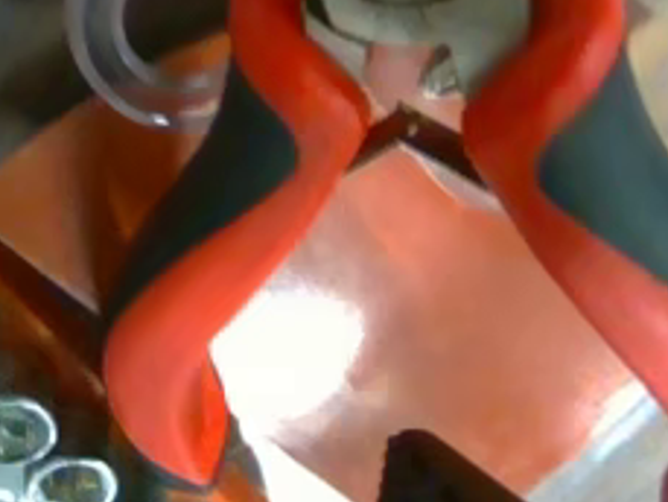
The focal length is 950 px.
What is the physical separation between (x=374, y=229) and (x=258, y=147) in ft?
0.110

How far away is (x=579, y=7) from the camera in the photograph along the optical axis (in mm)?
73

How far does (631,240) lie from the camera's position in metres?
0.077

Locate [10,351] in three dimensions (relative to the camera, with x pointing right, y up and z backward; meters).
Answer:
(-0.040, -0.013, -0.114)

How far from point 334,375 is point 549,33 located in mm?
62

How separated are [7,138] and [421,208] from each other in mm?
51

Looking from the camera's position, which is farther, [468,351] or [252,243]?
[468,351]

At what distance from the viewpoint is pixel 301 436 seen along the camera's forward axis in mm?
132

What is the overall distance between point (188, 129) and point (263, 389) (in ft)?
0.125

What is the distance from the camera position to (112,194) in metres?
0.106

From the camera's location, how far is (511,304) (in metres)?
0.121

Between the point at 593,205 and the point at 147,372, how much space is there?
0.144 ft

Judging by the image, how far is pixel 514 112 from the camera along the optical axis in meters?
0.075

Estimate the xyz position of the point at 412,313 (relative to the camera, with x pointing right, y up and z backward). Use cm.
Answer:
(0.9, -0.7, -11.9)

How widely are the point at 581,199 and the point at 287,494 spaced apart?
10.1 centimetres

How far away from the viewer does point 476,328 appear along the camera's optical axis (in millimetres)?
122

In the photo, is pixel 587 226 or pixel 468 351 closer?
pixel 587 226

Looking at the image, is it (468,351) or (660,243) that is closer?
(660,243)

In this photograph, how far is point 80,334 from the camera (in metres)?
0.118

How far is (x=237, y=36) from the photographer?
3.02 inches

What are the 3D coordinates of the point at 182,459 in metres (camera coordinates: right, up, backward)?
(-0.017, -0.023, -0.107)
